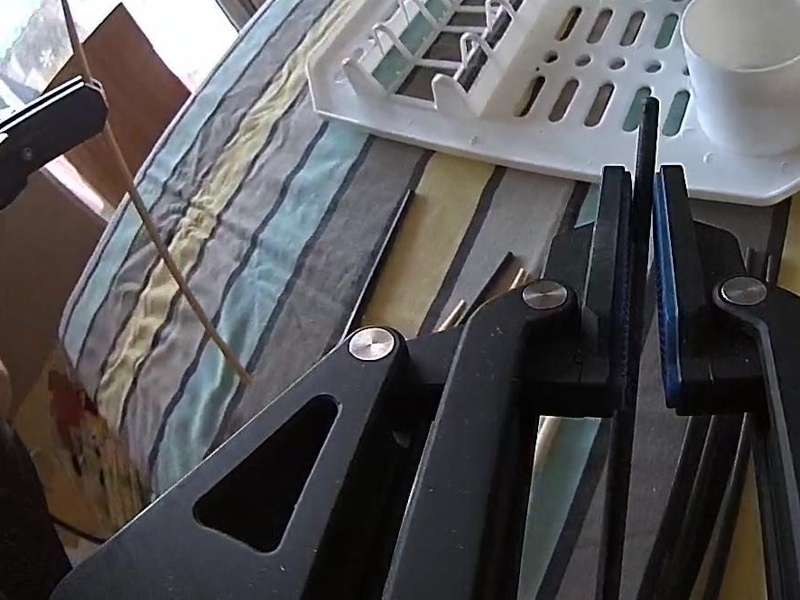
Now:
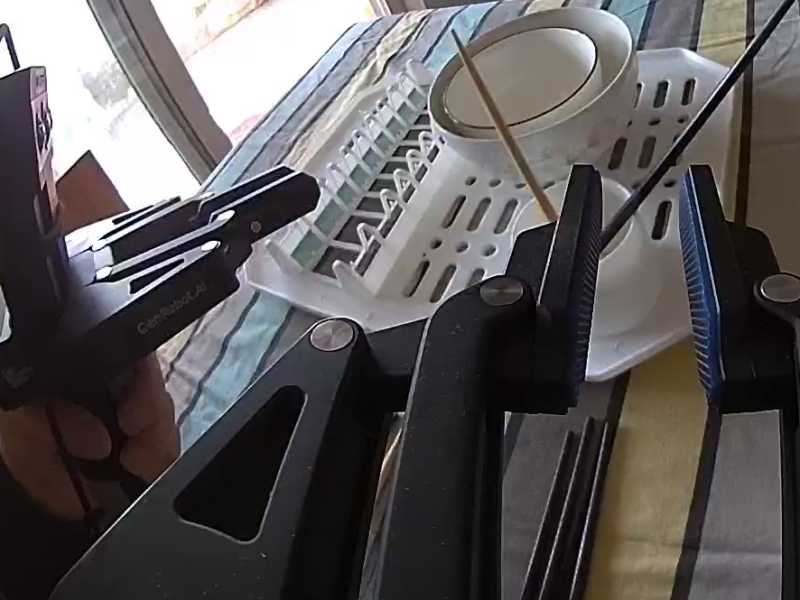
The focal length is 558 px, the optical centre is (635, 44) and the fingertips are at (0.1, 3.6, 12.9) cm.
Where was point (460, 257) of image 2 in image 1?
[581, 71]
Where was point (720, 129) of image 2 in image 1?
out of view
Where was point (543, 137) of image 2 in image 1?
out of view
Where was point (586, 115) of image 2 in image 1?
out of view
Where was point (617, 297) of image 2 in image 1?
[785, 110]
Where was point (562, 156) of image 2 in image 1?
out of view
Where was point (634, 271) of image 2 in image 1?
out of view
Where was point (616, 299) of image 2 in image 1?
[784, 112]
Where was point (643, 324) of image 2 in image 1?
out of view
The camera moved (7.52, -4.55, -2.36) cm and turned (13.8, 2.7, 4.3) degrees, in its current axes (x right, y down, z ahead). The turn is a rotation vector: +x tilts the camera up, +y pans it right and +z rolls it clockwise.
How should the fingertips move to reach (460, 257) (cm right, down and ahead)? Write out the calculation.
In image 1: (581, 71)
Lens distortion: too large to triangulate
Depth ≈ 34.3 cm
Right of the camera ≈ -11.8 cm
Down from the camera ≈ 14.4 cm
Offset = (right, down, depth) - fingertips = (-11.8, 14.4, 34.3) - (0.1, 3.6, 12.9) = (-11.9, 10.8, 21.4) cm
If I closed now, would that point be between the fingertips? no
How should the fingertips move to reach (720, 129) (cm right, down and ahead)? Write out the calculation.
In image 1: out of view, so can't triangulate
Depth ≈ 38.7 cm
Right of the camera = (x - centre x) * depth / focal length = (720 - 635) * 38.7 / 558 = 5.9 cm
Down from the camera = (y - centre y) * depth / focal length = (129 - 44) * 38.7 / 558 = 5.9 cm
Offset = (right, down, depth) - fingertips = (5.9, 5.9, 38.7) - (0.1, 3.6, 12.9) = (5.8, 2.3, 25.8) cm
If I closed now, would that point be between the fingertips? no
